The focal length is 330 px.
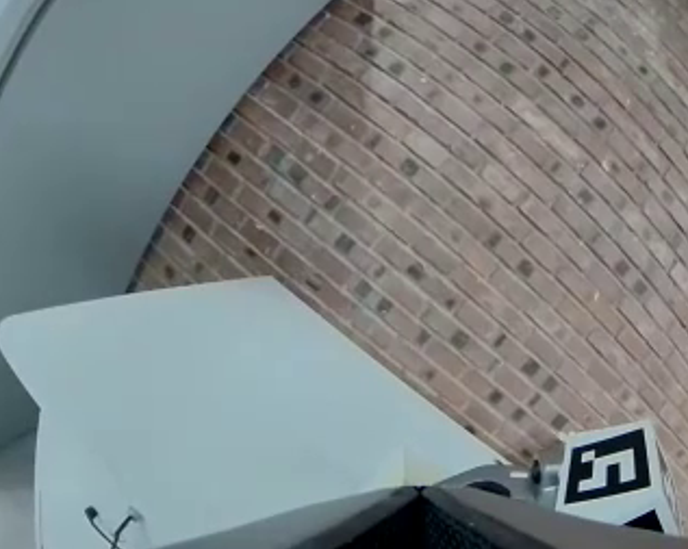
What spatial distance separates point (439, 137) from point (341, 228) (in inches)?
12.11

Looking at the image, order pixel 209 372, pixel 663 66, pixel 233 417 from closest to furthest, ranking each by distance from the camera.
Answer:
pixel 233 417 → pixel 209 372 → pixel 663 66

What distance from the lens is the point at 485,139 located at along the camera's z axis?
0.692 m

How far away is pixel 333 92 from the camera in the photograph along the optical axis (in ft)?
2.515

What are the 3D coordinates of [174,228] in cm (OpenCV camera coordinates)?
(-45.2, -12.7, 87.4)

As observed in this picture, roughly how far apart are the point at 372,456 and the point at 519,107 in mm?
800

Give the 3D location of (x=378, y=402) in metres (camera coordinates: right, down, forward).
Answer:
(0.059, 0.242, 0.589)

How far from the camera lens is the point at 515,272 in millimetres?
688

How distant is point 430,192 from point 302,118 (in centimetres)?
35.5

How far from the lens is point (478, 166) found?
2.290 feet

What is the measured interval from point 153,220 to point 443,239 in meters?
0.693

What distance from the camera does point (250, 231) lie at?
2.707ft

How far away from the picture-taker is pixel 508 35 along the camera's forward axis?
2.182ft

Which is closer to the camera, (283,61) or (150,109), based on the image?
(150,109)

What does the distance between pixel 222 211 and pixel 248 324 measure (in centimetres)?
40.9

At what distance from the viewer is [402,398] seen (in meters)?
0.668

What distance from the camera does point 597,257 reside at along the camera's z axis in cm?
63.7

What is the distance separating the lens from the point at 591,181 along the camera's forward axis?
0.634 metres

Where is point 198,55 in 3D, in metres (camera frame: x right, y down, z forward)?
(-0.284, -0.407, 0.568)

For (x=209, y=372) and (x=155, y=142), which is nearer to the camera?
(x=209, y=372)

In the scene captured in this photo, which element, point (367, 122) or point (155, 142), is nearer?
point (155, 142)

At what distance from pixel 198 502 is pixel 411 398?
0.546 m

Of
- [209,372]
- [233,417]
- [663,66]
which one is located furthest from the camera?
[663,66]
